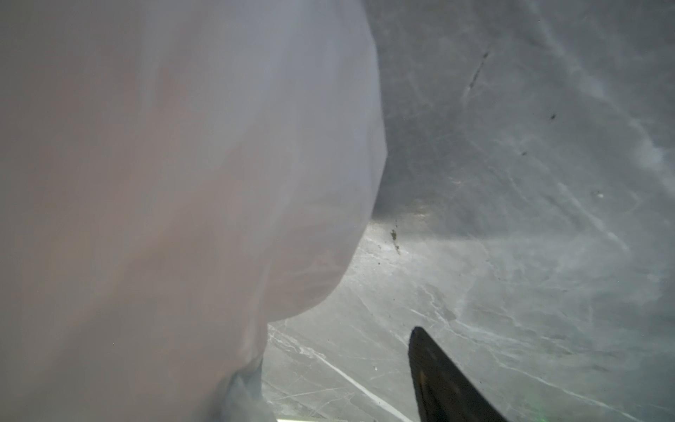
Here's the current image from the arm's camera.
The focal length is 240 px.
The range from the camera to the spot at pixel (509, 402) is 17 cm.
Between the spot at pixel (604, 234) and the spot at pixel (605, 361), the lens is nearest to the spot at pixel (604, 234).
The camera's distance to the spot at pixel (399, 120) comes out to 11 cm.
